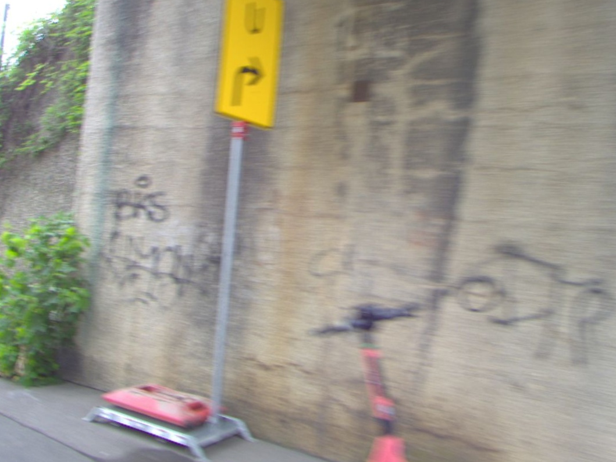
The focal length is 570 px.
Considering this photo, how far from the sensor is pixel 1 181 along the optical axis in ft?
25.3

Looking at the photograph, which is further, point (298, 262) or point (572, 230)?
point (298, 262)

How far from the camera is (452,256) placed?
3631 millimetres

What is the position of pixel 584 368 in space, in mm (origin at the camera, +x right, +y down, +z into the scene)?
(1587, 756, 3148)

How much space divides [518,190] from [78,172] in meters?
4.12

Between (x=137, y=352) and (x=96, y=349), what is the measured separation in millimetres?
547

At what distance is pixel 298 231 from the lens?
428 cm

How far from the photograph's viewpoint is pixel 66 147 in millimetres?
7127

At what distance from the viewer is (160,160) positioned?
16.9ft

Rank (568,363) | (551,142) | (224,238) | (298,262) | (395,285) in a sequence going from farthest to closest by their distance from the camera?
(224,238) > (298,262) > (395,285) > (551,142) > (568,363)

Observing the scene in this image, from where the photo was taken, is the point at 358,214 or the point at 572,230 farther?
the point at 358,214

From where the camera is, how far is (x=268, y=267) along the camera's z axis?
14.4ft

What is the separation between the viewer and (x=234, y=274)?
4549 mm

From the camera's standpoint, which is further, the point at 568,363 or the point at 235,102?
the point at 235,102

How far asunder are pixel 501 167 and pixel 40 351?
4866 mm

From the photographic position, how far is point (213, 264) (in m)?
4.68

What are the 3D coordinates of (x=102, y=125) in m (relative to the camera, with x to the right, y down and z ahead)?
(-1.91, -0.94, 5.60)

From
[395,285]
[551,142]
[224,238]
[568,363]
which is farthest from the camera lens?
[224,238]

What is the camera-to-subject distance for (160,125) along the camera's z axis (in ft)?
17.0

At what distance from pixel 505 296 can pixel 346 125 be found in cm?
161

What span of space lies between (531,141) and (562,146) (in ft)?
0.59

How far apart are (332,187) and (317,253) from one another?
1.53 ft

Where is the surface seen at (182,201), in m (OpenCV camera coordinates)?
(-1.05, -0.24, 4.95)
